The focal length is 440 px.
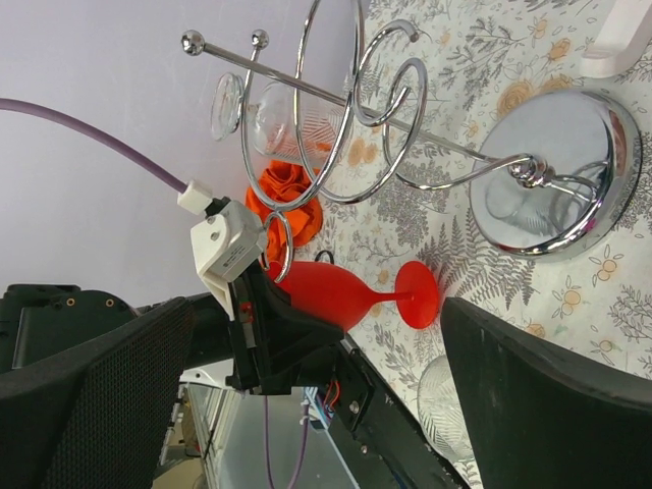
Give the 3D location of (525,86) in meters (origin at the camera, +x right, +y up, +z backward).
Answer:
(0.189, 0.150, -0.419)

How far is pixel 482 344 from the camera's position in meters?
0.113

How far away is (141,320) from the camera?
0.380 feet

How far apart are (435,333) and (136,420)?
40.2 centimetres

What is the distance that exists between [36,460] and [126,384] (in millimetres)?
31

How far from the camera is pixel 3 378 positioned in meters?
0.079

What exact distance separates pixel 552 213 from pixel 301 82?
0.223 meters

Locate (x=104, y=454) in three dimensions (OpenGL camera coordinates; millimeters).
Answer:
(-45, -43, -88)

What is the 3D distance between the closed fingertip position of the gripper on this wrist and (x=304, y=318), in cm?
22.5

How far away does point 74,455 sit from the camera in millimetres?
77

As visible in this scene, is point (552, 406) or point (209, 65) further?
point (209, 65)

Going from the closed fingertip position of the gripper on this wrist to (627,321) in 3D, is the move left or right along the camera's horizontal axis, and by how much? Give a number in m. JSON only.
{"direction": "right", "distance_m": 0.215}

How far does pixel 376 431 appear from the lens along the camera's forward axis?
52.1cm

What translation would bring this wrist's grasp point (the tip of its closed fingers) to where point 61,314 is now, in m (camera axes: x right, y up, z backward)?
(-0.154, -0.021, -0.108)

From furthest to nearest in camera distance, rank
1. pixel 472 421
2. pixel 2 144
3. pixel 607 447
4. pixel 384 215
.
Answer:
pixel 2 144 > pixel 384 215 > pixel 472 421 > pixel 607 447

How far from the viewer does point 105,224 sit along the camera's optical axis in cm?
72.7

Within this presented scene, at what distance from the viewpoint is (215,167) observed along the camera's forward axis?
761 mm

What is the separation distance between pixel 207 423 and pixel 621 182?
3.364 ft

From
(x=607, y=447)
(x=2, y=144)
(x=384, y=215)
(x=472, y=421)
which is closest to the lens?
(x=607, y=447)

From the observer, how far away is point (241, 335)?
0.326m

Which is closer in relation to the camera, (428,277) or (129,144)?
(428,277)

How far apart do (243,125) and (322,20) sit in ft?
1.599

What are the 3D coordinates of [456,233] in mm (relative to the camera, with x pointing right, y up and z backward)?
(137, 11, -464)

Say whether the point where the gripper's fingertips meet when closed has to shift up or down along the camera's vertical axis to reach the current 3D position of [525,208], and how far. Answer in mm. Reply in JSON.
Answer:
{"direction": "up", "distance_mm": 51}

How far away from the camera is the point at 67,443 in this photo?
0.245 feet

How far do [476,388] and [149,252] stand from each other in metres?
0.744
